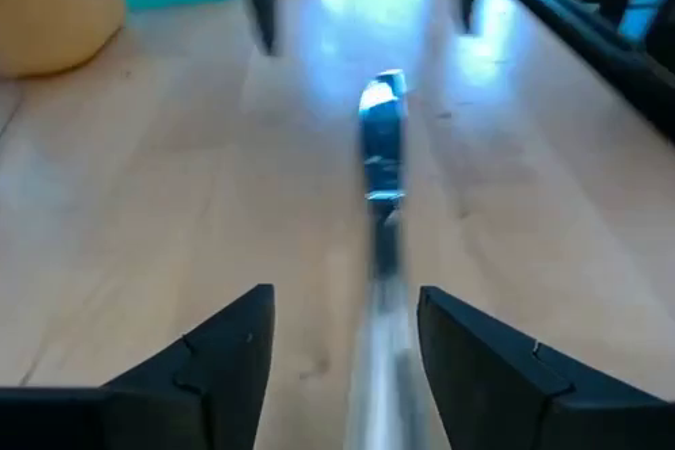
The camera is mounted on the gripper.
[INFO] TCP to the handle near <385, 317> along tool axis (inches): 0.8
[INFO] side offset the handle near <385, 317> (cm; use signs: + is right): 1.5
